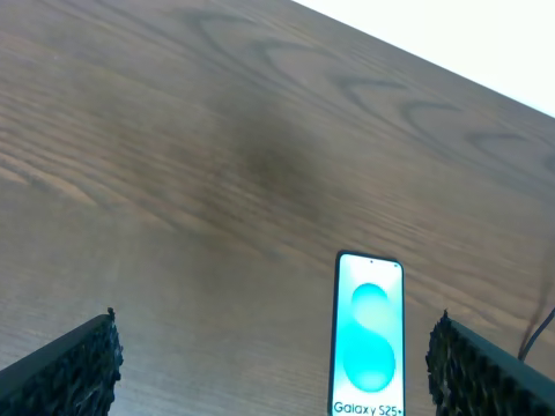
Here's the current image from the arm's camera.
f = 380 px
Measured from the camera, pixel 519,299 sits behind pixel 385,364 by 8.1 cm.
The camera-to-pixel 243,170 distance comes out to 39.4 cm.
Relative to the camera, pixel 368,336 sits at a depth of 36.4 cm.
